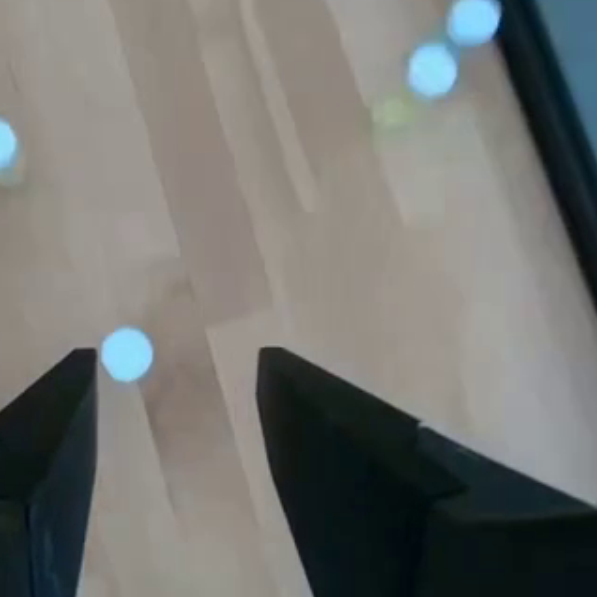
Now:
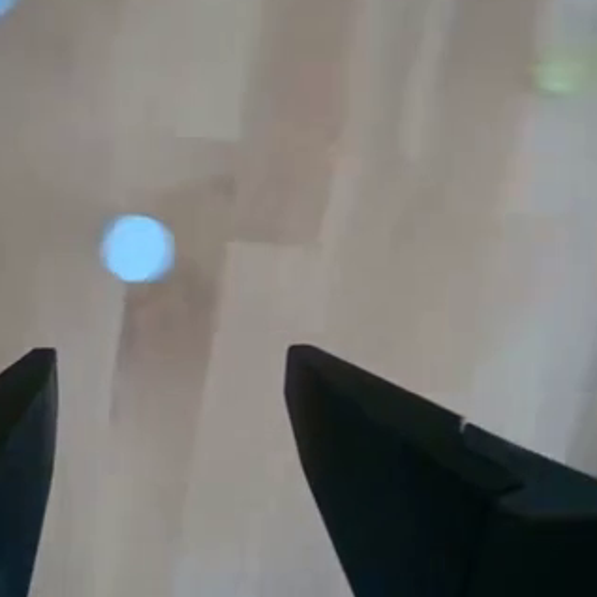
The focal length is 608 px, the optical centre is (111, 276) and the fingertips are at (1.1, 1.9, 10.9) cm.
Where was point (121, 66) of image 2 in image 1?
[71, 233]
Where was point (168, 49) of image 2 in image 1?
[100, 208]
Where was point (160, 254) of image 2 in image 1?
[148, 351]
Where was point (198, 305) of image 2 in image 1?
[205, 389]
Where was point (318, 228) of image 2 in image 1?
[269, 292]
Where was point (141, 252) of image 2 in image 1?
[133, 355]
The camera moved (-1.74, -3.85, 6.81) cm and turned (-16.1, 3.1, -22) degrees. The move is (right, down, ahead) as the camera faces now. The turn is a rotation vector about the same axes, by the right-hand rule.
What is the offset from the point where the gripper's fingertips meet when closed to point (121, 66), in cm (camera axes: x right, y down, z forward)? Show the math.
Match in image 1: (71, 233)
Lens distortion: small
Without the rotation = (71, 233) rotated by (16.1, -3.1, 22) degrees = (89, 37)
Shift in x = 89 − 121 = -32 px
Pixels from centre = 89 − 111 = -22 px
Depth = (focal length × move right − pixels from centre × move ahead) / shift = (608 × (-1.74) − (-22) × 6.81) / (-32) = (-1057.92 − (-149.82)) / (-32) = -908.1 / (-32) = 28.4 cm
Right of the camera = (x − centre x) × depth / focal length = (121 − 111) × 28.4 / 608 = 0.5 cm
Down from the camera = (y − centre y) × depth / focal length = (66 − 276) × 28.4 / 608 = -9.8 cm
Offset = (right, down, depth) − fingertips = (0.5, -9.8, 28.4) − (1.1, 1.9, 10.9) = (-0.6, -11.7, 17.5) cm
Is that point where the fingertips would close? no
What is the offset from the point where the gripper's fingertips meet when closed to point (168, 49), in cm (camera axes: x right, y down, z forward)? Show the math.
Match in image 1: (100, 208)
Lens distortion: small
Without the rotation = (100, 208) rotated by (16.1, -3.1, 22) degrees = (128, 23)
Shift in x = 128 − 168 = -40 px
Pixels from centre = 128 − 111 = 17 px
Depth = (focal length × move right − pixels from centre × move ahead) / shift = (608 × (-1.74) − 17 × 6.81) / (-40) = (-1057.92 − 115.77) / (-40) = -1173.69 / (-40) = 29.3 cm
Right of the camera = (x − centre x) × depth / focal length = (168 − 111) × 29.3 / 608 = 2.7 cm
Down from the camera = (y − centre y) × depth / focal length = (49 − 276) × 29.3 / 608 = -10.9 cm
Offset = (right, down, depth) − fingertips = (2.7, -10.9, 29.3) − (1.1, 1.9, 10.9) = (1.6, -12.8, 18.4) cm
Is that point where the fingertips would close? no
